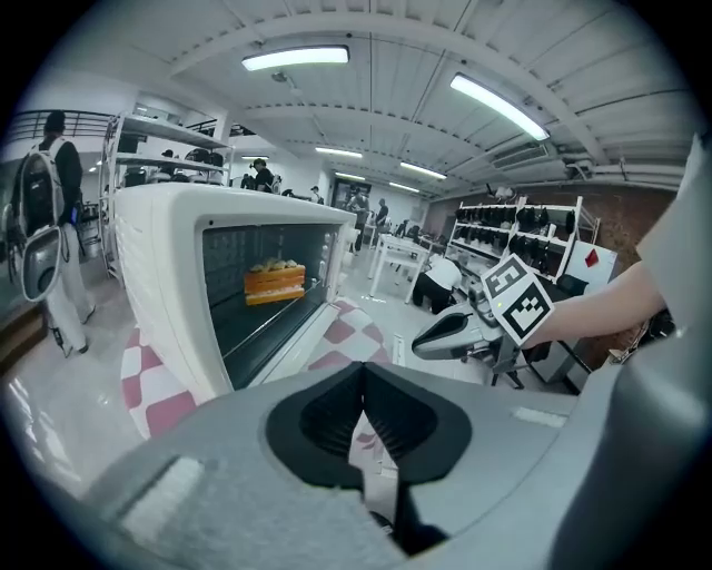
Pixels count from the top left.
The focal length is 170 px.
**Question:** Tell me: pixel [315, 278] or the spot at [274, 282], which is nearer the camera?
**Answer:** It looks like the spot at [274, 282] is nearer.

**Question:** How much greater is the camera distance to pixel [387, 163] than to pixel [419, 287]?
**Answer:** by 183.1 cm

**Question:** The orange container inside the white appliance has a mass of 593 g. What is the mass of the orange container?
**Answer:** 593 g

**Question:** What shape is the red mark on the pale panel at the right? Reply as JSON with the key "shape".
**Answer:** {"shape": "diamond"}

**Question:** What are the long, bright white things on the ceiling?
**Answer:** They are ceiling light fixtures that are switched on.

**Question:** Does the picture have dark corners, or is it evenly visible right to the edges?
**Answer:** The corners are dark, as the wide-angle view is roughly circular.

